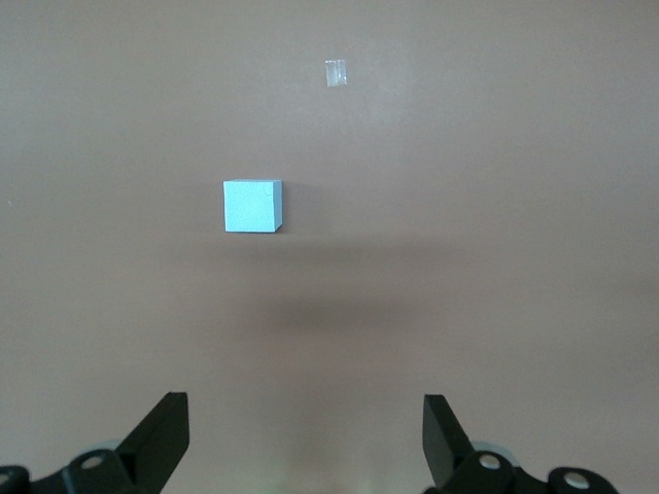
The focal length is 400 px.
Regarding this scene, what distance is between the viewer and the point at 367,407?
0.605 metres

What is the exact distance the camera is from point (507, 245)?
1.755 feet

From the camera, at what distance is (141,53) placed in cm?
48.9

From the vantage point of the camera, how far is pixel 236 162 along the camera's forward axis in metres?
0.519

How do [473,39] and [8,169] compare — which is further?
[8,169]

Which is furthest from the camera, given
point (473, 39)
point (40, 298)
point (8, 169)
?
point (40, 298)

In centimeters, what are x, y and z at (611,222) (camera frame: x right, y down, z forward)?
(36.8, -3.8, 52.3)

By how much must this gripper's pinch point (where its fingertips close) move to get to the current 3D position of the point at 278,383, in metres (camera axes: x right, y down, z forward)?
(-0.071, 0.136, 0.435)

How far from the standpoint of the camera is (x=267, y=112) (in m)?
0.502

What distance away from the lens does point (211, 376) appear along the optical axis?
0.600 metres

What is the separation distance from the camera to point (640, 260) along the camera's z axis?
534mm

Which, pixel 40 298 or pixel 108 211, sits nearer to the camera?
pixel 108 211

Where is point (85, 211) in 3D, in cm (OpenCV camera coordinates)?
(-33.8, -5.5, 54.2)

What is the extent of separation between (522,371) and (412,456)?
21.7 centimetres

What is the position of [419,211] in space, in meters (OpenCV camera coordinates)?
(0.115, -0.053, 0.528)

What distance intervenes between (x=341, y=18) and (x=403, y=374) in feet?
1.585

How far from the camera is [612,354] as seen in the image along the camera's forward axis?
571 millimetres

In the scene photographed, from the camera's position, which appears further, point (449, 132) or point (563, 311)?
point (563, 311)

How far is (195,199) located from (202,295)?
138 millimetres

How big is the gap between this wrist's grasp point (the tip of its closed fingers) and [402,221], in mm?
395

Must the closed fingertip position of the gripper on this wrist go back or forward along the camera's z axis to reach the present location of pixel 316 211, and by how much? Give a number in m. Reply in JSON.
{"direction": "forward", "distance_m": 0.368}

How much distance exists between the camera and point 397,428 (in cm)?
61.3

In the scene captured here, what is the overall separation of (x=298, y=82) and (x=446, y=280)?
1.063 ft

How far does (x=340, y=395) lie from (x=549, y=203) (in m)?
0.400

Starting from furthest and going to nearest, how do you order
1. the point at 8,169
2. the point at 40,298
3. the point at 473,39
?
the point at 40,298 > the point at 8,169 > the point at 473,39

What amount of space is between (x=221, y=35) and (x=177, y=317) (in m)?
0.382

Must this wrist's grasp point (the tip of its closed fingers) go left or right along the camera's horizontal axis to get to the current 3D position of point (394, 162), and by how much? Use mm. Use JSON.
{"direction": "right", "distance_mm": 90}
